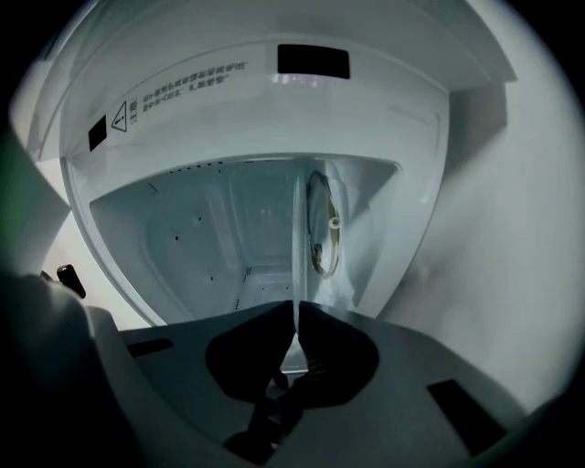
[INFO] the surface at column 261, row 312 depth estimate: 7.6cm.
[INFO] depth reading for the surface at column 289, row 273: 36.7cm.
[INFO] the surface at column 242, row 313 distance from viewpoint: 7.1cm.
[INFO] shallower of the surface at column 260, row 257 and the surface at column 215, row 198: The surface at column 215, row 198.
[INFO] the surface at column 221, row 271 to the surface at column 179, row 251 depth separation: 10.5cm.
